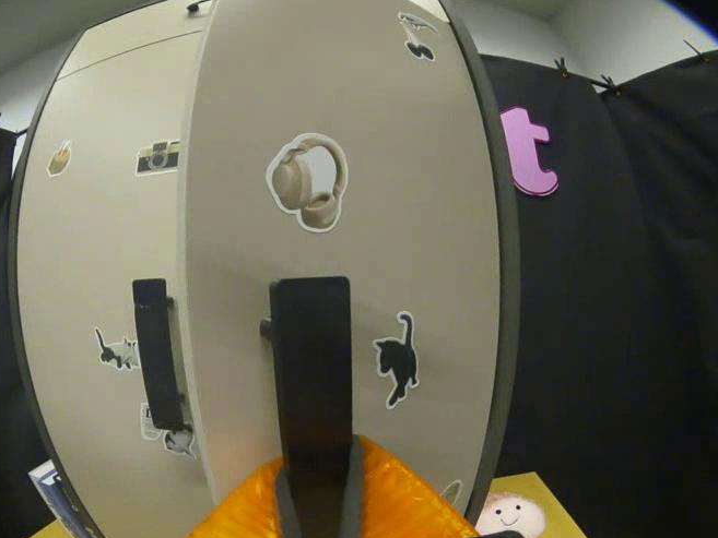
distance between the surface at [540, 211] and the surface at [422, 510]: 85.6 cm
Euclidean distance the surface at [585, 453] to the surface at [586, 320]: 43.6 cm
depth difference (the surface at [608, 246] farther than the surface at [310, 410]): 63.7 cm
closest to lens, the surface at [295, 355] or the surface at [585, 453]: the surface at [295, 355]
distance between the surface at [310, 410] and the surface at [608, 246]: 94.1 cm
